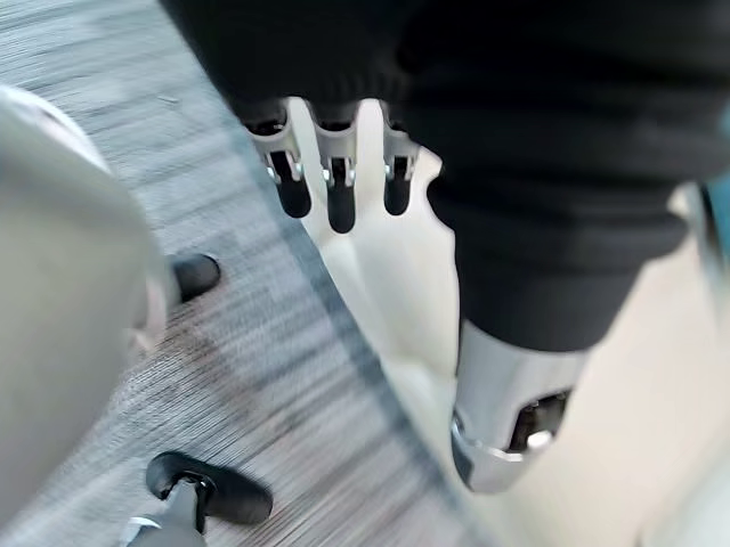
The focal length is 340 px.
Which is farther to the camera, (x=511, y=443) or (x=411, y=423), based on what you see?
(x=411, y=423)

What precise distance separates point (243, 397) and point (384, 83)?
58.7 centimetres

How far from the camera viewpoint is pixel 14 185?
0.136 metres

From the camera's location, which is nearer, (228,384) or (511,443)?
(511,443)

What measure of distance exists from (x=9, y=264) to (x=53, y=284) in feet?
0.058

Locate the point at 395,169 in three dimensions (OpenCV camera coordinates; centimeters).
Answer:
(0.9, -5.1, 15.4)

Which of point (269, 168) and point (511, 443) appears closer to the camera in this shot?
point (511, 443)

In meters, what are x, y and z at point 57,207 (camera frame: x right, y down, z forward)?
(-0.139, -0.033, 0.151)

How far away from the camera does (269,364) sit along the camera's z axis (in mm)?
584

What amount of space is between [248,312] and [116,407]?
22.3cm

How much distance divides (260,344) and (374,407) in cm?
23.4

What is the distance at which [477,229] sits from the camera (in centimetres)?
6.2

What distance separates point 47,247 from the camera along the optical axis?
14.7cm

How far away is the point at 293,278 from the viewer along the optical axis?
2.021ft

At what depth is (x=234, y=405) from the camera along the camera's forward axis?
0.557m

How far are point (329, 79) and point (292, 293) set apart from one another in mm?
567

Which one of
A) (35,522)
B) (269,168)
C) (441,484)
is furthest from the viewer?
(441,484)

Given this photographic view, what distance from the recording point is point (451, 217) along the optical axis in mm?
66

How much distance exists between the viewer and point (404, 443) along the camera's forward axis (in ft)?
2.110

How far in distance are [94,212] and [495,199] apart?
7.60 inches

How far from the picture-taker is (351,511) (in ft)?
1.949

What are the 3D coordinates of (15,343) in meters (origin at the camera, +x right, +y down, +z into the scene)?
(-0.143, 0.024, 0.136)

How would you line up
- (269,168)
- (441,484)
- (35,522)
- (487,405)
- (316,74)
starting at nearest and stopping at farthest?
(316,74) → (487,405) → (269,168) → (35,522) → (441,484)
